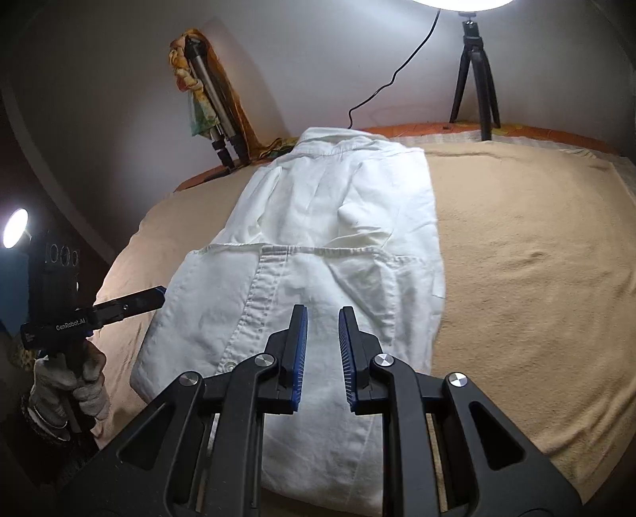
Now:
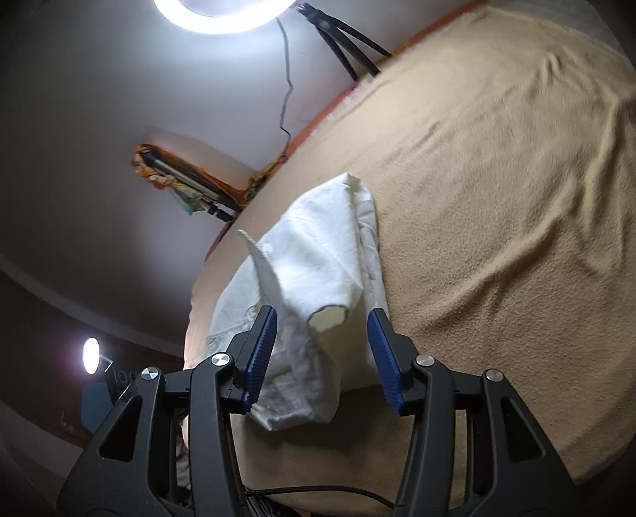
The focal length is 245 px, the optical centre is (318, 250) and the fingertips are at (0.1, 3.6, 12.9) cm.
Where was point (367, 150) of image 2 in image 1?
[452, 220]
